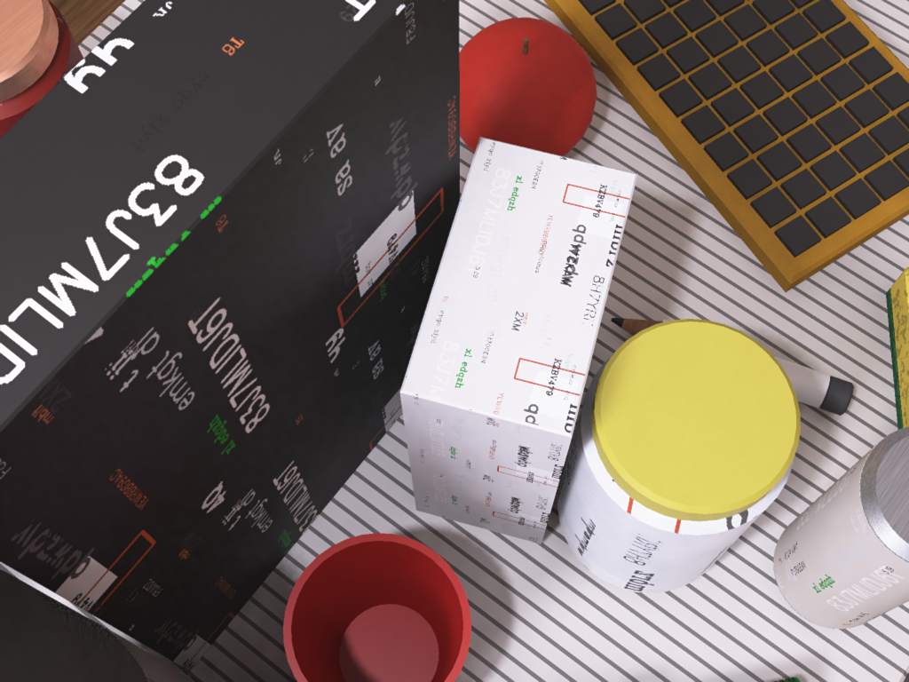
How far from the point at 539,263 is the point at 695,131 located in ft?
0.736

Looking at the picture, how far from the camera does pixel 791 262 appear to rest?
0.580 m

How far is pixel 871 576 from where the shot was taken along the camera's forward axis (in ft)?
1.442

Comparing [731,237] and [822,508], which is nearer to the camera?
[822,508]

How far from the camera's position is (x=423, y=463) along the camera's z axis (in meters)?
0.471

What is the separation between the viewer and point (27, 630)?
0.290 m

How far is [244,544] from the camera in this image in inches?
18.80

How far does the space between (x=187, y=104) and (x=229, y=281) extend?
0.049 m

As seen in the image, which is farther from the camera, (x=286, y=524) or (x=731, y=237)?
(x=731, y=237)

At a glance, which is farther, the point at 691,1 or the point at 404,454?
the point at 691,1

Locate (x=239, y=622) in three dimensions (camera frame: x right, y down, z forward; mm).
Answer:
(-96, 125, 530)

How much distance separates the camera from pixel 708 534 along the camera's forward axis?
1.390 ft

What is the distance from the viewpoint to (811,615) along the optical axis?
51.7 cm

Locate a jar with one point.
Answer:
(675, 454)

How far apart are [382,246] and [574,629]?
216 millimetres

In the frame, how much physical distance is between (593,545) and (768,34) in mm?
299

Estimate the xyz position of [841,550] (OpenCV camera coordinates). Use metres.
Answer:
(0.145, 0.078, 0.446)

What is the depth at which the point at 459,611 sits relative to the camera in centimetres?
45.6
